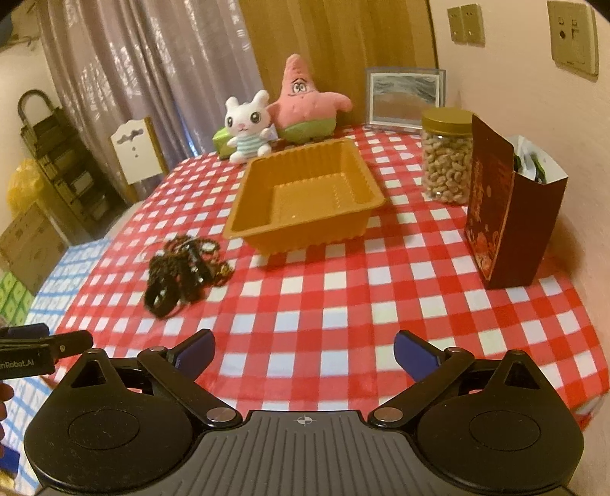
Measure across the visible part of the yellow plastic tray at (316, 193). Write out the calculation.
Actual size ≈ 20.4 cm
Edges: (230, 212), (375, 182)
Size in pixels = √((375 - 230)² + (212 - 182)²) = 148 px
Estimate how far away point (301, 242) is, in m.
0.382
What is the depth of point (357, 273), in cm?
33.6
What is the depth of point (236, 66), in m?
1.308
